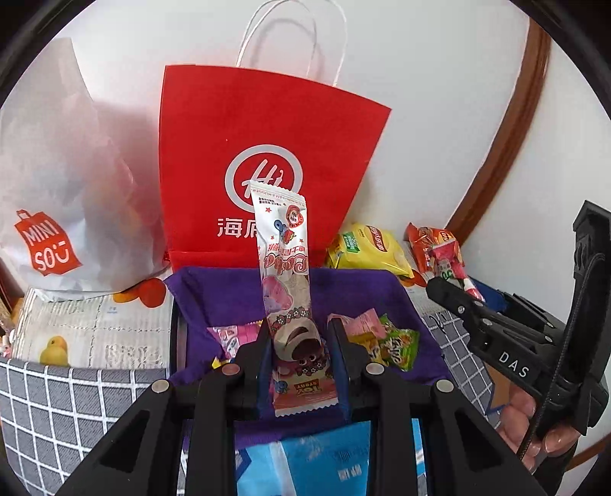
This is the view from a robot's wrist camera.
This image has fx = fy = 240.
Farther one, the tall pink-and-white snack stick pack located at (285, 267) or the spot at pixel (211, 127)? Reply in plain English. For the tall pink-and-white snack stick pack located at (285, 267) versus the spot at pixel (211, 127), the deeper object is the spot at pixel (211, 127).
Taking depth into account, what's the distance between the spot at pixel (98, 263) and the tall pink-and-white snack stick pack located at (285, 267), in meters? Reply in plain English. The direct distance between the spot at pixel (98, 263) and the tall pink-and-white snack stick pack located at (285, 267) works out to 0.237 meters.
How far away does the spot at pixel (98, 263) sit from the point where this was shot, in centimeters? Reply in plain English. Along the camera's viewing axis, the spot at pixel (98, 263) is 19.3 centimeters out.
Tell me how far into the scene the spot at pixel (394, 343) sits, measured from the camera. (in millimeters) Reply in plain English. The estimated depth of the spot at pixel (394, 343) from the camera is 267 millimeters.
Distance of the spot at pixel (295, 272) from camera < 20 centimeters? Yes.
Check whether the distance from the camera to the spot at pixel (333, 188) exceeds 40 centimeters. No.
